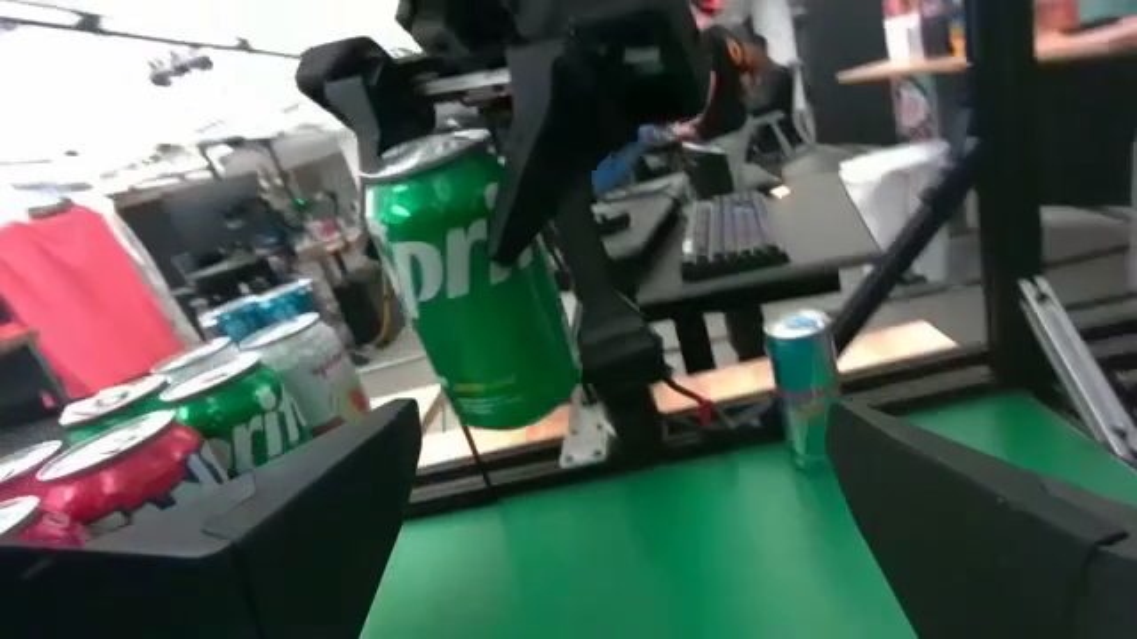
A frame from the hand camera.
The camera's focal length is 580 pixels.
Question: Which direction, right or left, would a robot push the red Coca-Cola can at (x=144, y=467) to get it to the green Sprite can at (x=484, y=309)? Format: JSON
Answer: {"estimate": "right"}

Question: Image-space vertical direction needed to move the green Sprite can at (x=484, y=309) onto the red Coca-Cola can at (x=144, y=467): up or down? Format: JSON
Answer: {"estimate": "down"}

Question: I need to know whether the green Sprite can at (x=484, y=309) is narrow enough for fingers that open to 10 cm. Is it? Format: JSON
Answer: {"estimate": true}

